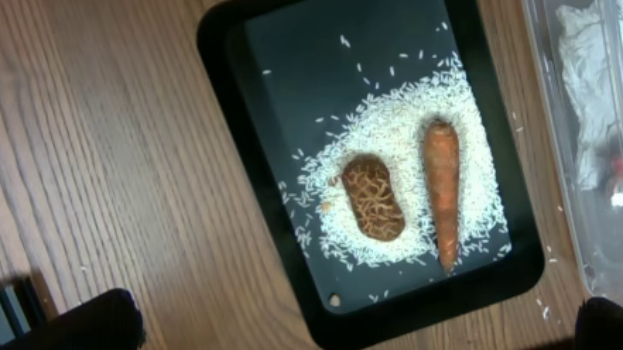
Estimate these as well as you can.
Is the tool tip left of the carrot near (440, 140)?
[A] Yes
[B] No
A
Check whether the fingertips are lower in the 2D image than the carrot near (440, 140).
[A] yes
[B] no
A
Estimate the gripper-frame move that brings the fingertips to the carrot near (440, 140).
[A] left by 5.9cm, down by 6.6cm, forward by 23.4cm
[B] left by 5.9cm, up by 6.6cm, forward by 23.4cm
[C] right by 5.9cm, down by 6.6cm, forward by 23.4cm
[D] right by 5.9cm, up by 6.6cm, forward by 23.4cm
C
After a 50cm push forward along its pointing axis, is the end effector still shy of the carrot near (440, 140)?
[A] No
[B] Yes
A
